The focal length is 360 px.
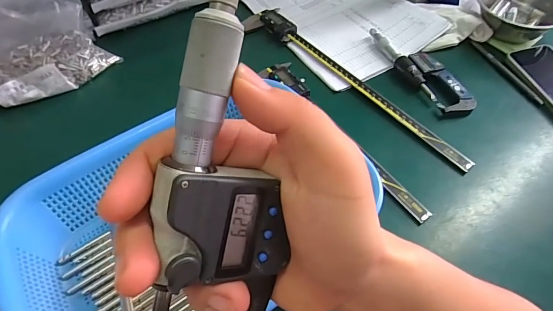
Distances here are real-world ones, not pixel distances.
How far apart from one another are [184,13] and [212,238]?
52.7 cm

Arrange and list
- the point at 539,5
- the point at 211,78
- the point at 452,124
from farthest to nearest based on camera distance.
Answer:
the point at 539,5 > the point at 452,124 > the point at 211,78

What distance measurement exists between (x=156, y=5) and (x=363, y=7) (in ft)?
1.048

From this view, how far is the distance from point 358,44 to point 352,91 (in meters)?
0.096

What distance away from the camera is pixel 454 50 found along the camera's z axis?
0.522m

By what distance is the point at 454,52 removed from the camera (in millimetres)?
519

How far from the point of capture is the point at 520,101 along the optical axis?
1.474 ft

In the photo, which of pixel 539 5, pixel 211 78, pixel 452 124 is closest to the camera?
pixel 211 78

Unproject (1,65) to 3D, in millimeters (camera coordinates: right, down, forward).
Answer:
(-346, -115, 480)

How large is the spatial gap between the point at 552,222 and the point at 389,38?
0.307 metres

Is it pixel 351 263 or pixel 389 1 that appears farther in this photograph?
pixel 389 1

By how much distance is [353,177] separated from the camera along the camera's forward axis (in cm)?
13.0

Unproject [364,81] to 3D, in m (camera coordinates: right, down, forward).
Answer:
(0.118, -0.099, 0.478)

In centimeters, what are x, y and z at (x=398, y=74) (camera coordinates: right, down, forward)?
(16.3, -10.9, 47.6)

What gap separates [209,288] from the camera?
142 millimetres

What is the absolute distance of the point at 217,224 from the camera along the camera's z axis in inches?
5.20

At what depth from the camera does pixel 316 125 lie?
0.130m

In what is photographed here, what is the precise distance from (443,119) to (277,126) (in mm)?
372

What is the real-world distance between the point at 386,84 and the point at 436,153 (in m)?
0.121

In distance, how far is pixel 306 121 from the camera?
130 mm

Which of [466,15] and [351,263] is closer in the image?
[351,263]

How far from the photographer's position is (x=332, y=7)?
0.575 metres
